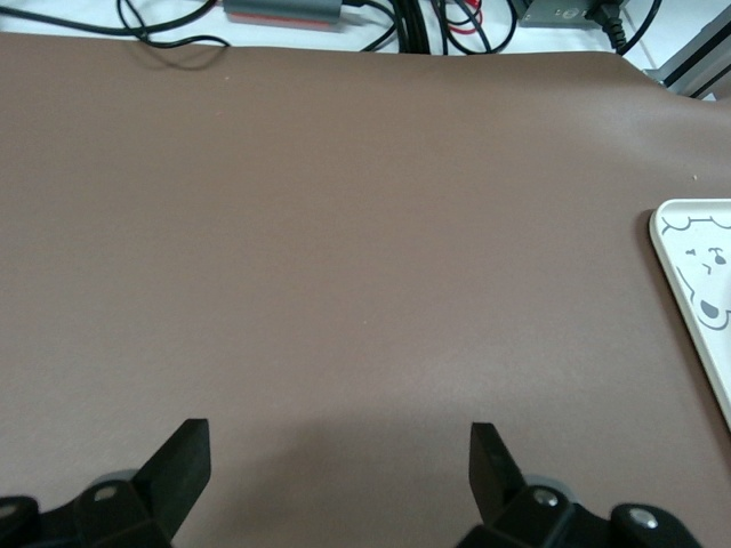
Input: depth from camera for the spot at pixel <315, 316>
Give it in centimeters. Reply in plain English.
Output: Around 27.3 centimeters.
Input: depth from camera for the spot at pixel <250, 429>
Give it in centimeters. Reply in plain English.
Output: Around 24.0 centimeters.
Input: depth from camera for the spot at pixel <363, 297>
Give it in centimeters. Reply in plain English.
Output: Around 28.5 centimeters.
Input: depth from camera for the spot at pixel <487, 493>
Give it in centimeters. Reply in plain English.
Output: Around 12.7 centimeters.
